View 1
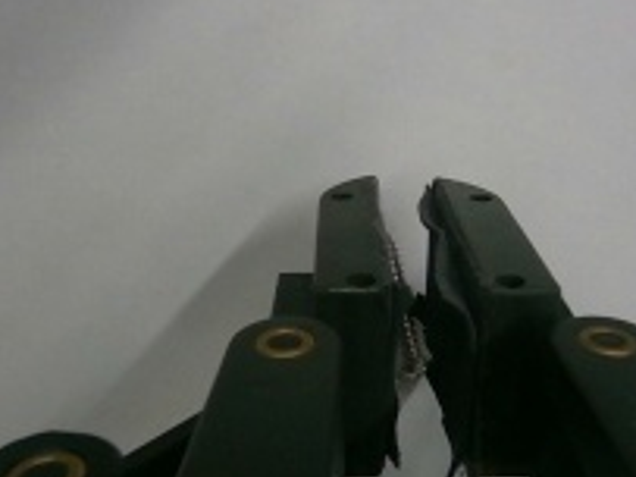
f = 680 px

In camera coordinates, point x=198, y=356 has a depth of ten centimetres.
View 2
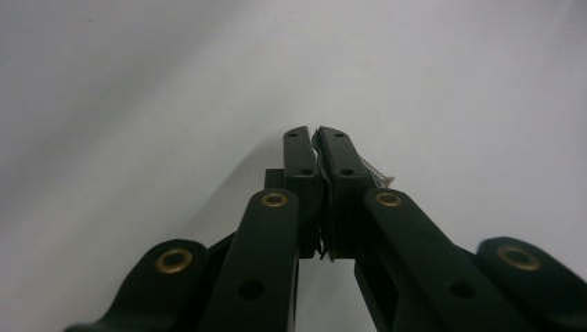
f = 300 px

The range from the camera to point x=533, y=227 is thirteen centimetres.
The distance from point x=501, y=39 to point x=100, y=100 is nineteen centimetres.
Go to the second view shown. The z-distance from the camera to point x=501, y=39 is fifteen centimetres.
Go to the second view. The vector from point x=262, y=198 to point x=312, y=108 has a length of six centimetres.
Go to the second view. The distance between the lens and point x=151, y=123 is ten centimetres.
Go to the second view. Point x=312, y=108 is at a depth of twelve centimetres.
